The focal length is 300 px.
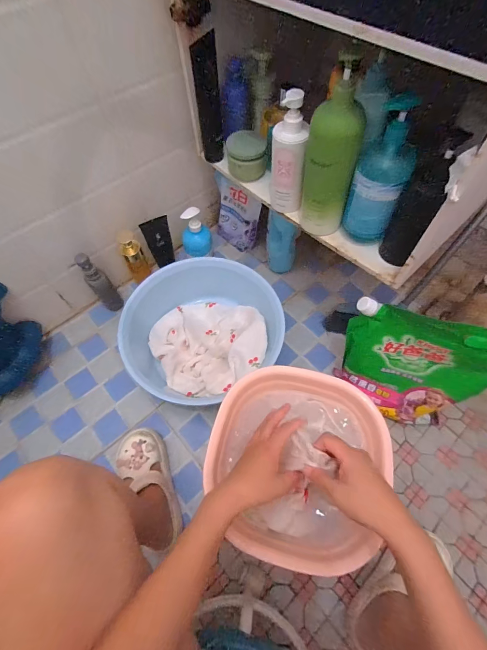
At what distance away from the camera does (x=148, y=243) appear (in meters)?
0.826

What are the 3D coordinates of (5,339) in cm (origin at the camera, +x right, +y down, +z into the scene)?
(-59.3, 3.7, 74.2)

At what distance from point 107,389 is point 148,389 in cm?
16.0

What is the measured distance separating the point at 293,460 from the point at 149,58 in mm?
813

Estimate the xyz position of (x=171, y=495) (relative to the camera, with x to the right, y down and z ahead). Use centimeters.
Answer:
(-15.1, 35.7, 62.3)

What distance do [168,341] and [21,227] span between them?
41.1cm

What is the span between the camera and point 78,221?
2.433 ft

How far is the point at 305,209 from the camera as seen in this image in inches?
21.91

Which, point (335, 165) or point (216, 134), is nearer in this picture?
point (335, 165)

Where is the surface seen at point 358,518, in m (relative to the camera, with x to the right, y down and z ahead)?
(0.123, 0.207, 0.319)

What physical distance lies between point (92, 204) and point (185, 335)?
0.399m

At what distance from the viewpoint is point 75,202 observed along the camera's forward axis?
2.336ft

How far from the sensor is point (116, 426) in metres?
0.750

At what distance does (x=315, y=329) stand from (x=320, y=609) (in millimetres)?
617

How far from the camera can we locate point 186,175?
84.2cm

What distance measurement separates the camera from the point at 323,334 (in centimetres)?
85.8

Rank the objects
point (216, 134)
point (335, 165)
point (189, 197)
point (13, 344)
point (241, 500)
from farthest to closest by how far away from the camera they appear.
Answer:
point (189, 197), point (13, 344), point (216, 134), point (335, 165), point (241, 500)

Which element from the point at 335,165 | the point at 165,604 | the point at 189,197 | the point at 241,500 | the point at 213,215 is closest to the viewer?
the point at 165,604

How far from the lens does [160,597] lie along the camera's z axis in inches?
11.65

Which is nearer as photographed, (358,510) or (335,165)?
(358,510)

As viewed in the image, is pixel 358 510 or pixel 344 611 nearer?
pixel 358 510

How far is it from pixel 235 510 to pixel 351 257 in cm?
45.3

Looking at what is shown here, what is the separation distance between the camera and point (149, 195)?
2.677 feet
